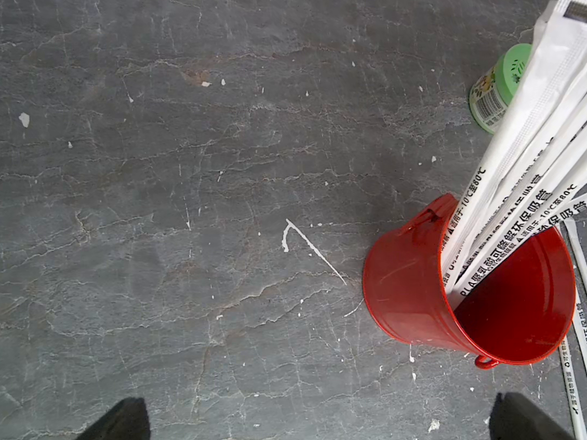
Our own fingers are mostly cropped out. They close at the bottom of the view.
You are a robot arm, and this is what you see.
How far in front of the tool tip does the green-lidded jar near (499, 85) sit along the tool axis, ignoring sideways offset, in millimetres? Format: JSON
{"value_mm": 282}

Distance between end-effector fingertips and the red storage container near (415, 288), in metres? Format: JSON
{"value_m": 0.138}

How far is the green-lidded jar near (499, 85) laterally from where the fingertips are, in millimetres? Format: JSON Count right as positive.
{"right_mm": 162}

